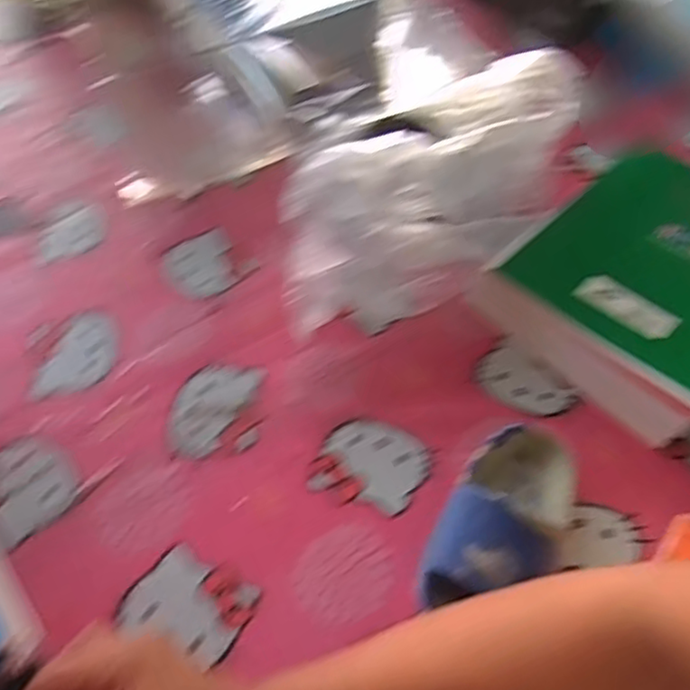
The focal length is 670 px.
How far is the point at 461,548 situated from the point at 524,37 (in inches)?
30.61

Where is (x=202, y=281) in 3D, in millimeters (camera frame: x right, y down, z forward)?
(-133, -59, 621)

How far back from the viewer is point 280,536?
1.554ft

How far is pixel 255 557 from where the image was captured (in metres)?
0.464

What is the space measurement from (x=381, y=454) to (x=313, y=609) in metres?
0.123

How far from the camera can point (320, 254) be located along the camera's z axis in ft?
1.857

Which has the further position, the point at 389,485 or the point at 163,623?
the point at 389,485

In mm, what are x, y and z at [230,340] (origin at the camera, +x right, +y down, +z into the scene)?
(-98, -3, 570)

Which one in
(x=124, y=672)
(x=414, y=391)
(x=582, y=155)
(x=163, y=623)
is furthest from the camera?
(x=582, y=155)

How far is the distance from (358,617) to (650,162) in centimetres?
53.2

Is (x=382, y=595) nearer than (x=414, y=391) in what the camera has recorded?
Yes

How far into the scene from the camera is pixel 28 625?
368 mm

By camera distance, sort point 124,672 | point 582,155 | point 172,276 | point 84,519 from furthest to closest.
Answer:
1. point 582,155
2. point 172,276
3. point 84,519
4. point 124,672

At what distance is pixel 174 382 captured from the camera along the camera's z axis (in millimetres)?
549

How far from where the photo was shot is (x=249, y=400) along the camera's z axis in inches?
21.33

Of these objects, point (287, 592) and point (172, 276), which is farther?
point (172, 276)

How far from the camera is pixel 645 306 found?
53.2 centimetres

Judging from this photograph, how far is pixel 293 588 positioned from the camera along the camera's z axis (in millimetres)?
453

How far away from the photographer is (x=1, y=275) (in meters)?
0.624

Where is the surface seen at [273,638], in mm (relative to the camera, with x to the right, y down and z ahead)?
(-47, 191, 434)

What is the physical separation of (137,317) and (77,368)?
6.9 centimetres

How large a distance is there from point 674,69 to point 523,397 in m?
0.613

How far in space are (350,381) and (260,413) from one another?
7.7 centimetres
